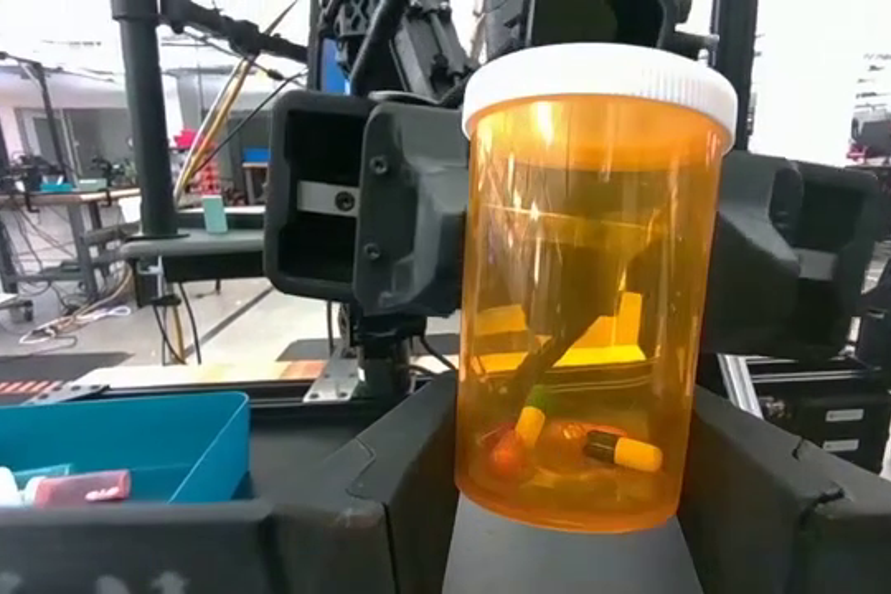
> In which direction, left or right, would the bottle near 601,117 travel across the frame if it were brought toward the middle?
Left
> Would it be wrong to say the part of the blue bin near 172,438 is in the right half of the picture?
Yes
> Suppose the blue bin near 172,438 moved straight down the image without any sideways drift. Would it end up in the right half of the frame?
No
